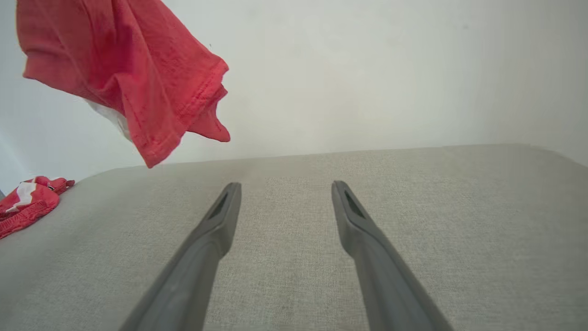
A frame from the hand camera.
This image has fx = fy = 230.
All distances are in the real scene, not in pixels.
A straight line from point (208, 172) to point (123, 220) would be 159 mm long.
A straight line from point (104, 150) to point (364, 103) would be 853 mm long.
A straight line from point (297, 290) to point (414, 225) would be 144 mm long.
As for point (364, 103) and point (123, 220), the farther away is point (364, 103).
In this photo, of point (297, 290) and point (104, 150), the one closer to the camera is point (297, 290).
